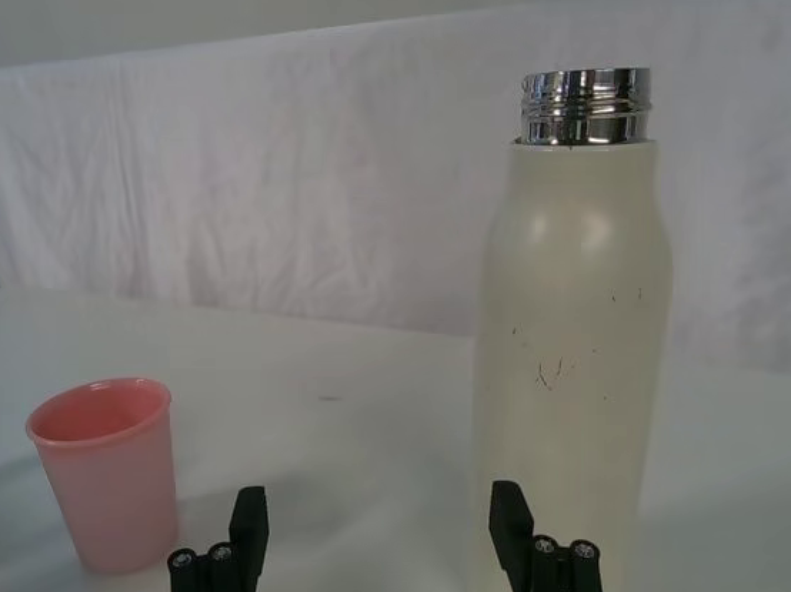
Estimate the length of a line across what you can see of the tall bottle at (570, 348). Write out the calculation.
Actual span ≈ 5.6 cm
Edge pixels: (477, 341), (658, 356)
Span in pixels = sqrt((658 - 477)^2 + (356 - 341)^2) = 182 px
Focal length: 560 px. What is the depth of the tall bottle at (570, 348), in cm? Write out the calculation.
Distance = focal length * actual span / span in pixels = 560 * 5.6 / 182 = 17.2 cm
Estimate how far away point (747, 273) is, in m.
0.49
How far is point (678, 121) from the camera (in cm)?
47.5
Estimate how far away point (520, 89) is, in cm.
51.7
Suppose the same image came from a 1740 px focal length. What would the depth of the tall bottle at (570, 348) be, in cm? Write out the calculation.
Distance = focal length * actual span / span in pixels = 1740 * 5.6 / 182 = 53.5 cm
